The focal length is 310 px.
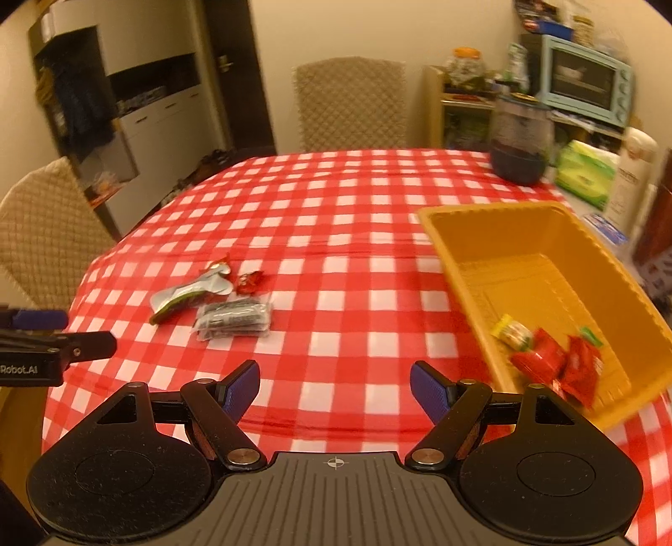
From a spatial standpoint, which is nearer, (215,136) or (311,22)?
(311,22)

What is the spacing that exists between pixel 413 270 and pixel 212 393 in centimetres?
29.5

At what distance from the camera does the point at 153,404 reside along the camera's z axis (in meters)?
0.076

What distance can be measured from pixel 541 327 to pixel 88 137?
8.011 ft

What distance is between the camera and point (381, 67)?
37.26 inches

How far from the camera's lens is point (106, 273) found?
0.423m

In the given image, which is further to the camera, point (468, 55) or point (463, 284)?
point (468, 55)

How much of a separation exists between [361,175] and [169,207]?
390mm

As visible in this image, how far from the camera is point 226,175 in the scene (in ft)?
2.090

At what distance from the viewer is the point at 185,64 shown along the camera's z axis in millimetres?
2163

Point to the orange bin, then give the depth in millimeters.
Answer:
(495, 226), 326 millimeters

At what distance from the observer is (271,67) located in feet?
3.780

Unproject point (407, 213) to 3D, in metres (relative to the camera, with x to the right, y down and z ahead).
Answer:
(0.105, -0.112, 0.440)

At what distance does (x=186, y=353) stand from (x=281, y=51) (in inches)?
54.65

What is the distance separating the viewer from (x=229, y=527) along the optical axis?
1.46 inches

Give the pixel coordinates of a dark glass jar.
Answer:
[520, 138]

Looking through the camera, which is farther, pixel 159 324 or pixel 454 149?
pixel 454 149

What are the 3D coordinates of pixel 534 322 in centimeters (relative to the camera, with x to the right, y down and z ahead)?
(20.5, 3.3, 27.6)

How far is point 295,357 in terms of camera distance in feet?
0.932
